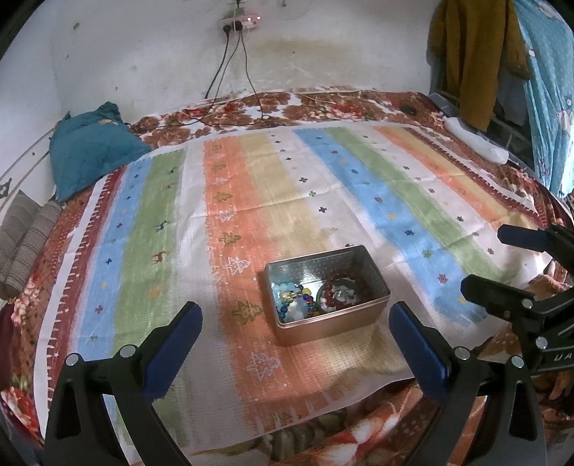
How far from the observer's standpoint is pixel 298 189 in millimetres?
512

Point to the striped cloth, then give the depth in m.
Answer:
(385, 203), 0.480 m

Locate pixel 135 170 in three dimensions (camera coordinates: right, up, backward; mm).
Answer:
(-490, 204, -614)

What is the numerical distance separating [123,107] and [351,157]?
1.074 metres

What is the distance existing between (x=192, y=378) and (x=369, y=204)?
45.0cm

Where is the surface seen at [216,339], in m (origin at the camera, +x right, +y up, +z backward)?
(-0.093, -0.138, -0.269)

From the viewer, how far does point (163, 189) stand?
1.735 feet

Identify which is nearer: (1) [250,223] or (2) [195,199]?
(1) [250,223]

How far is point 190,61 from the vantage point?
77.0cm

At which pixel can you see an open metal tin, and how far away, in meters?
(327, 325), 0.251 meters

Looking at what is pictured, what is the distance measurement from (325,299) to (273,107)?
86.8 centimetres

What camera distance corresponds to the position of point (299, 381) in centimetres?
23.1

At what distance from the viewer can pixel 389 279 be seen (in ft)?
1.081

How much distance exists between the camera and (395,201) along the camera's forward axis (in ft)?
1.587

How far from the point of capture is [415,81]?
1.037 meters

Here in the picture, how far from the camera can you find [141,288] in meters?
0.325

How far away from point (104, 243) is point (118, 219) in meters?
0.083

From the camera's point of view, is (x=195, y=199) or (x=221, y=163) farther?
(x=221, y=163)

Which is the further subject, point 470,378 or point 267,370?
point 267,370
